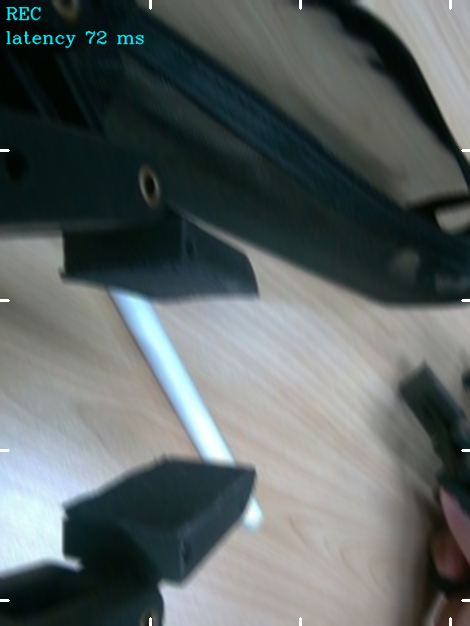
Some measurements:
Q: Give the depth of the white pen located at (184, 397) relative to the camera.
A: roughly 0.184 m
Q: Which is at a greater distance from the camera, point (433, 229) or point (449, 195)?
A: point (449, 195)
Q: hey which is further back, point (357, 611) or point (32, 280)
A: point (357, 611)
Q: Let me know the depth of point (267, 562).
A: roughly 0.209 m
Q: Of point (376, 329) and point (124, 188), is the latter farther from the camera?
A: no
